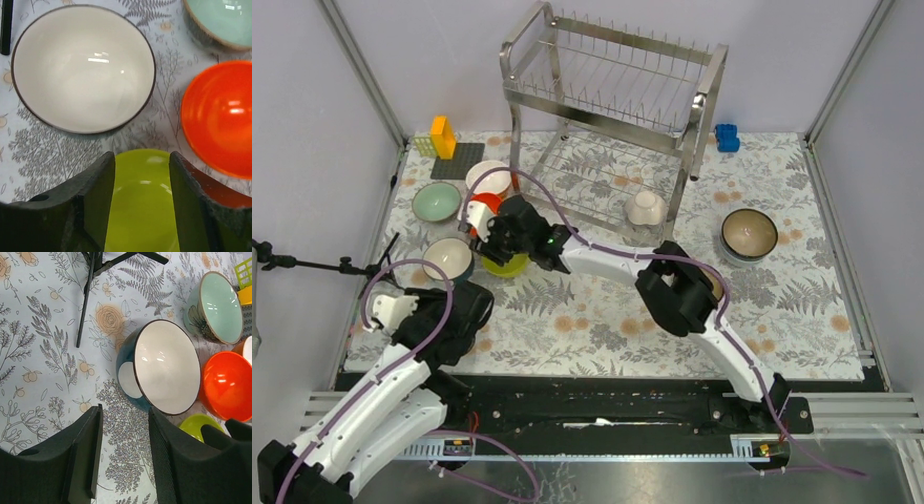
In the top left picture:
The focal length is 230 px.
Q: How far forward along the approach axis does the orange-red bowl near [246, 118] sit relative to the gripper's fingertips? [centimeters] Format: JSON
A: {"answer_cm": 7.4}
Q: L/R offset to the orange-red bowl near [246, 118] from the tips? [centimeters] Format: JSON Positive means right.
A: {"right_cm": 10.6}
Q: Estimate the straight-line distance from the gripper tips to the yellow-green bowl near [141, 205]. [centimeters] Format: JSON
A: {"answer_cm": 8.7}
